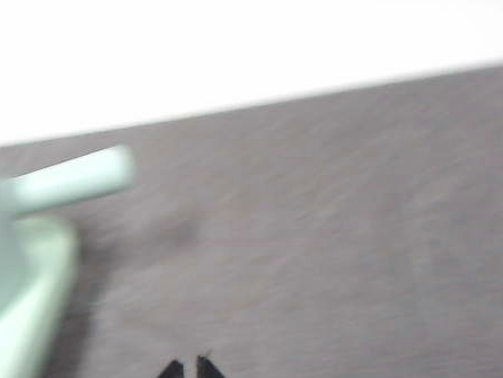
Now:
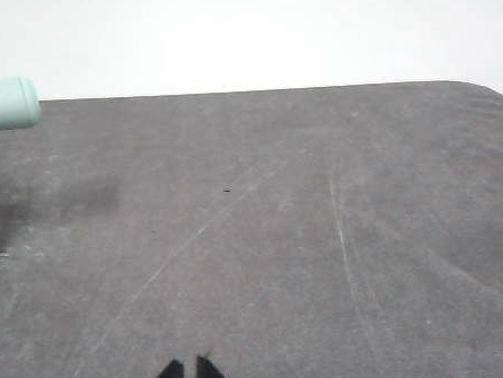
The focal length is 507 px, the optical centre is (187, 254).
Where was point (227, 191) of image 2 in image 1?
[301, 218]
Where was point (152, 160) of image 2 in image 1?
[226, 188]
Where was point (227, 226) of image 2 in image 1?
[302, 259]
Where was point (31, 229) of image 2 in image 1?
[121, 274]
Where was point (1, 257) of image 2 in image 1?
[97, 306]
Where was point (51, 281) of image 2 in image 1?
[142, 328]
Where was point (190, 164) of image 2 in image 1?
[262, 189]
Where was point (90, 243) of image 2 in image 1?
[174, 285]
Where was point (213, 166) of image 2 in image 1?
[286, 190]
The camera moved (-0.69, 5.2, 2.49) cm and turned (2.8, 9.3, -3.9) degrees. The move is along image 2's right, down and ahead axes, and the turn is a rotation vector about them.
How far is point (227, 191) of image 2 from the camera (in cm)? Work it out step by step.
In image 1: (301, 218)
Lens distortion: small
Without the rotation = (301, 218) rotated by (-2.8, -9.3, 3.9) degrees = (218, 248)
Parallax in y = 248 - 191 = 57 px
Pixels from centre = 248 - 254 = -6 px
Depth = (focal length * move down - pixels from centre * move ahead) / parallax = (507 * 5.2 - (-6) * 2.49) / 57 = (2636.4 - (-14.94)) / 57 = 2651.34 / 57 = 46.5 cm
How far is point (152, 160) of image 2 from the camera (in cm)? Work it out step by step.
In image 1: (226, 188)
Lens distortion: small
Without the rotation = (226, 188) rotated by (-2.8, -9.3, 3.9) degrees = (147, 213)
Parallax in y = 213 - 160 = 53 px
Pixels from centre = 213 - 254 = -41 px
Depth = (focal length * move down - pixels from centre * move ahead) / parallax = (507 * 5.2 - (-41) * 2.49) / 53 = (2636.4 - (-102.09)) / 53 = 2738.49 / 53 = 51.7 cm
